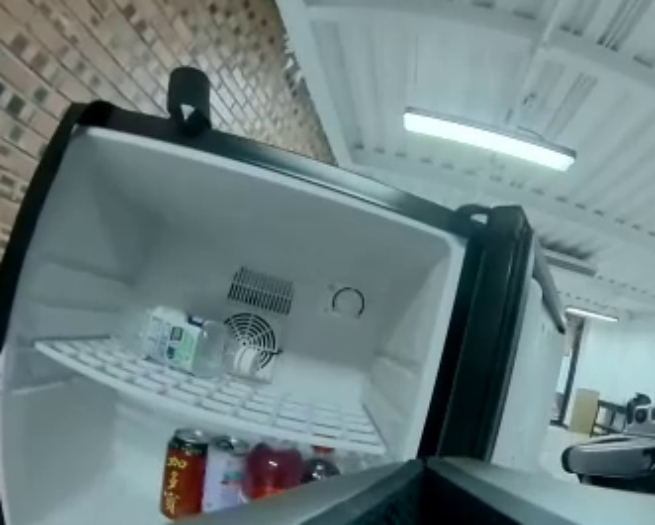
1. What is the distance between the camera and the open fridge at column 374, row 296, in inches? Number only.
17.6
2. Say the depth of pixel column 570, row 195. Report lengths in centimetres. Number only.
234.7
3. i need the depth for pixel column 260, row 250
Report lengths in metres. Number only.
0.444
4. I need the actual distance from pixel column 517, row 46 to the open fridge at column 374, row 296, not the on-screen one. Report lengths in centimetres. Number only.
171.5
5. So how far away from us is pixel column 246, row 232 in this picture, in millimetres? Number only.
409
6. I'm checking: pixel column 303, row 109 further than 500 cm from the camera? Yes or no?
no
